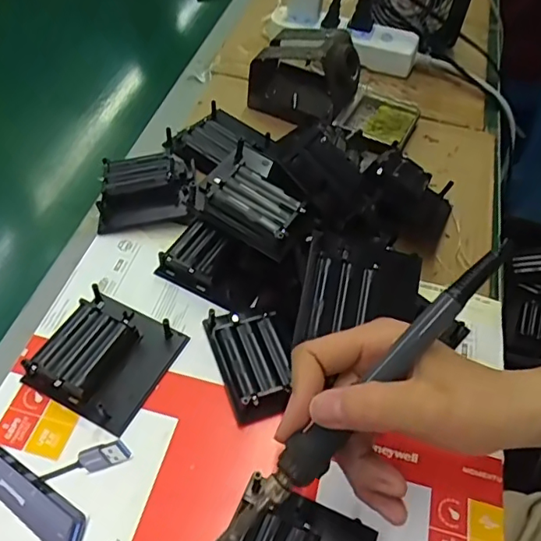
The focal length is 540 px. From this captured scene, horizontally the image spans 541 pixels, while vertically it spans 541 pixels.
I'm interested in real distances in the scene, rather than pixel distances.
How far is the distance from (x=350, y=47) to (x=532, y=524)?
16.88 inches

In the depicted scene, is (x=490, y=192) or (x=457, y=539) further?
(x=490, y=192)

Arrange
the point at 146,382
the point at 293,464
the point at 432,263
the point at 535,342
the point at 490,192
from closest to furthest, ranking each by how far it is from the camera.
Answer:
1. the point at 293,464
2. the point at 146,382
3. the point at 432,263
4. the point at 490,192
5. the point at 535,342

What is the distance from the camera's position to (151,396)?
349 mm

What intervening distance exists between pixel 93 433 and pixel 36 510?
0.051m

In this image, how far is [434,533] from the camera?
0.307 m

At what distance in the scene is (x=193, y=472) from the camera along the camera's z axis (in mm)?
322

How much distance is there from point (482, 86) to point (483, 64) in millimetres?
26

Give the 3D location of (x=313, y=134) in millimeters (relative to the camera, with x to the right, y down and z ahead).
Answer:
(28, -90, 355)

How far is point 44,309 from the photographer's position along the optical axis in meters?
0.385

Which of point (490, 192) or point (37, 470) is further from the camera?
point (490, 192)

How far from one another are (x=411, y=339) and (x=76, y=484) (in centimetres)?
20.9

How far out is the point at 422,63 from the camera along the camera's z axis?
1.976 feet

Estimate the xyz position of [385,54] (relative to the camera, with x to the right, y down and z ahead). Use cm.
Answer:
(12.4, -23.3, 58.2)

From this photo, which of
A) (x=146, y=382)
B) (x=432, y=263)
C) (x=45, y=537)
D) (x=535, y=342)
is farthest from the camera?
(x=535, y=342)

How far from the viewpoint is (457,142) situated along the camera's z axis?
0.545 meters

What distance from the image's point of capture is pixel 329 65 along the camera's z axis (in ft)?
1.568

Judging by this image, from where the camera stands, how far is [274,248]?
353 mm

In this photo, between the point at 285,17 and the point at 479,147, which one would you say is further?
the point at 285,17

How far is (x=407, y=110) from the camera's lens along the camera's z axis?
53.5 centimetres

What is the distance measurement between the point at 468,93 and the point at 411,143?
3.61 inches

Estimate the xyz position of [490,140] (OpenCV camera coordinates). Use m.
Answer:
(0.218, -0.129, 0.535)

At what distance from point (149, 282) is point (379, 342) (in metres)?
0.199
